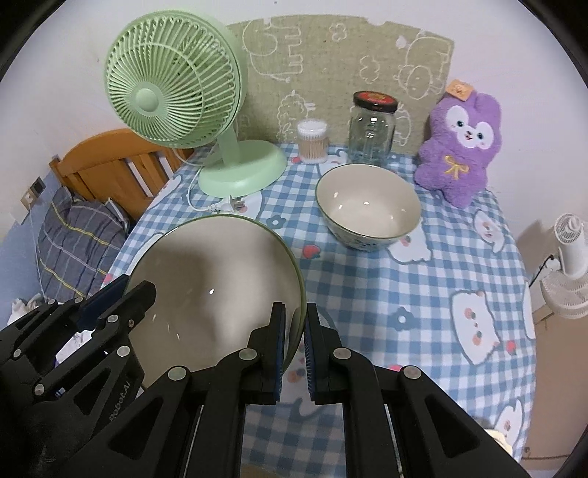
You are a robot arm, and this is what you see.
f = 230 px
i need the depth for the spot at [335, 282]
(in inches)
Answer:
10.4 in
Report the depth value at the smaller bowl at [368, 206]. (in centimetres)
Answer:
28.7 cm
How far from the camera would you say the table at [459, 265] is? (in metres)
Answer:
0.257 m
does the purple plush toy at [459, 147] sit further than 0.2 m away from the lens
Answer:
Yes
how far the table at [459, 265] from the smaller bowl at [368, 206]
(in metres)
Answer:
0.160 m
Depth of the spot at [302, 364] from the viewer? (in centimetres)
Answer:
21.3 cm
